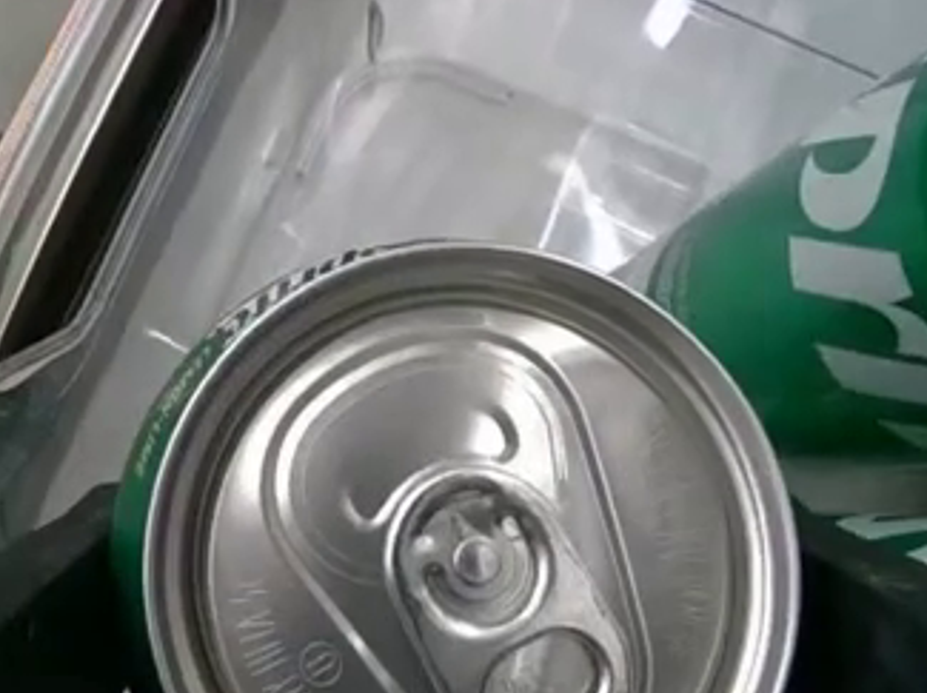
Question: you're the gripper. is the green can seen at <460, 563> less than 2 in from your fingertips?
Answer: Yep

